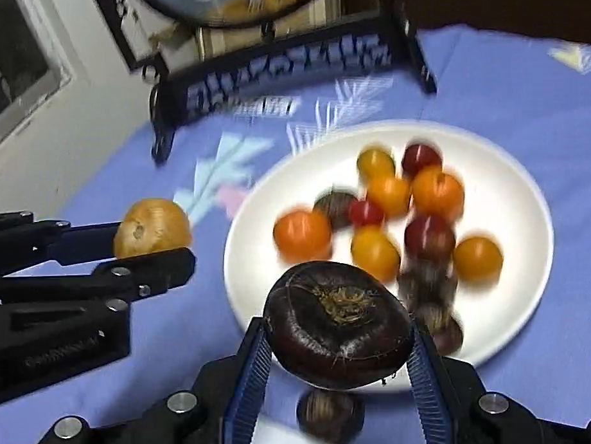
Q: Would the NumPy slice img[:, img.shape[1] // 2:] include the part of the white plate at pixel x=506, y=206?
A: yes
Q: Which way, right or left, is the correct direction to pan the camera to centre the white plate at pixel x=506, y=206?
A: right
